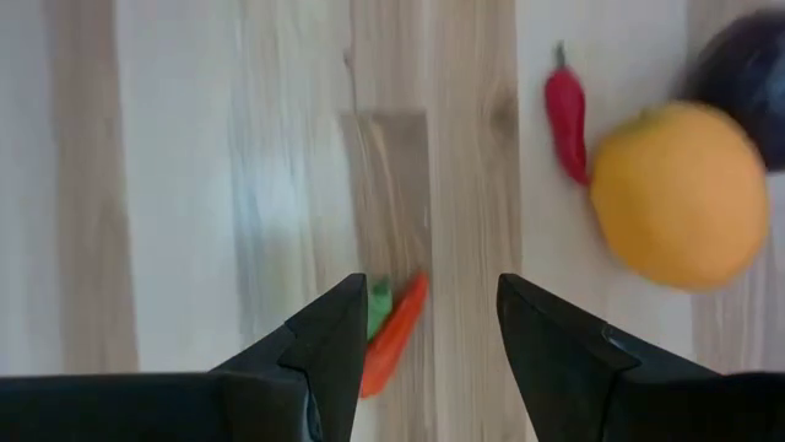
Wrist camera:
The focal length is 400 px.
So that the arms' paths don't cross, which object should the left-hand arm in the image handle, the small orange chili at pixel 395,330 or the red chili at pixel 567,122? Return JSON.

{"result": "the small orange chili"}

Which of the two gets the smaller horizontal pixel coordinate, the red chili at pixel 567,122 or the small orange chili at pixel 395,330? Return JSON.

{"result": "the small orange chili"}

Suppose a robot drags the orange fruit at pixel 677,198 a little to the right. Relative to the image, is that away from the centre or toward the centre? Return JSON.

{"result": "away from the centre"}

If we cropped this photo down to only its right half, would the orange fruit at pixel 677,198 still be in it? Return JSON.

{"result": "yes"}

